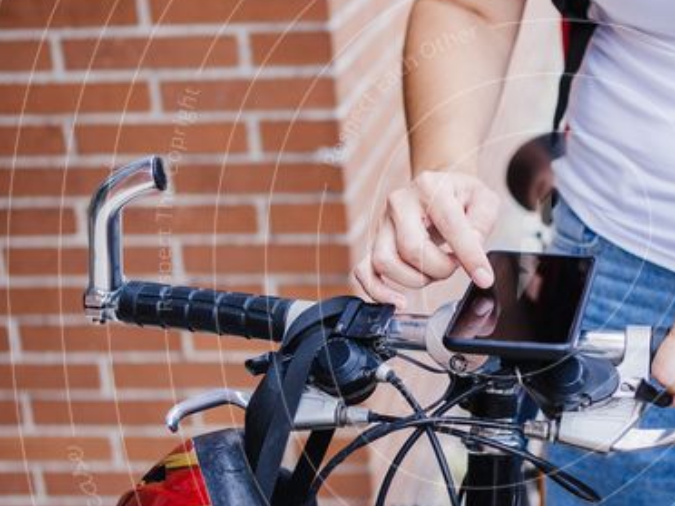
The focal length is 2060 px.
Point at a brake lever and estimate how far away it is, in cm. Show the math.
Position in the image: (303, 419)
Edge pixels: (167, 408), (369, 414)
Size in the image = √((369 − 167)² + (414 − 408)²) = 202 px
Actual size ≈ 13.6 cm
Distance = focal length × actual size ÷ size in the image = 2060 × 13.6 ÷ 202 = 138.7 cm
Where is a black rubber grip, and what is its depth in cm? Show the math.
Position in the image: (204, 311)
Edge pixels: (117, 301), (287, 320)
Size in the image = √((287 − 117)² + (320 − 301)²) = 171 px
Actual size ≈ 11.8 cm
Distance = focal length × actual size ÷ size in the image = 2060 × 11.8 ÷ 171 = 142.2 cm
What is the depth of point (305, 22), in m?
2.495
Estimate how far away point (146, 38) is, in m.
2.507
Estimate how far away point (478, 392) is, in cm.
140.8
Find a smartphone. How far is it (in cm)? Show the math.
Position in the image: (523, 307)
Edge pixels: (445, 343), (594, 269)
Size in the image = √((594 − 445)² + (343 − 269)²) = 166 px
Actual size ≈ 11.2 cm
Distance = focal length × actual size ÷ size in the image = 2060 × 11.2 ÷ 166 = 139.0 cm
